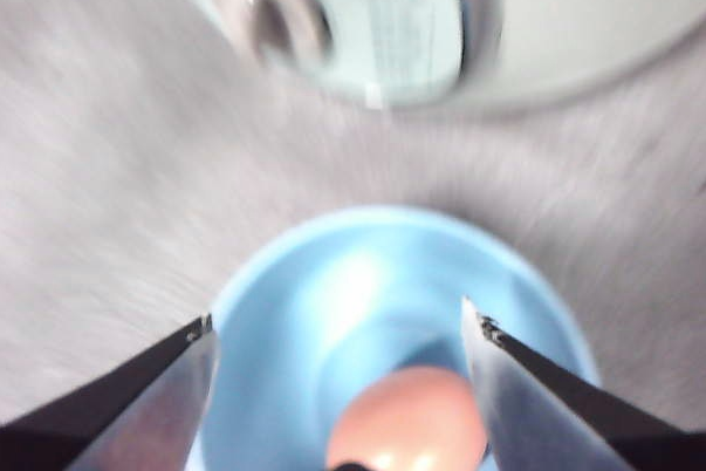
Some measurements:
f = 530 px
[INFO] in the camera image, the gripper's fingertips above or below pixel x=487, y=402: Above.
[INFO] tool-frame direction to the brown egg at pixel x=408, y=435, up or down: Down.
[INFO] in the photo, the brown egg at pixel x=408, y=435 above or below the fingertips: Below.
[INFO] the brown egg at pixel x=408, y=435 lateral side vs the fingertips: Right.
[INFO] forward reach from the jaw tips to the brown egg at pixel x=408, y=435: 1.2 centimetres.
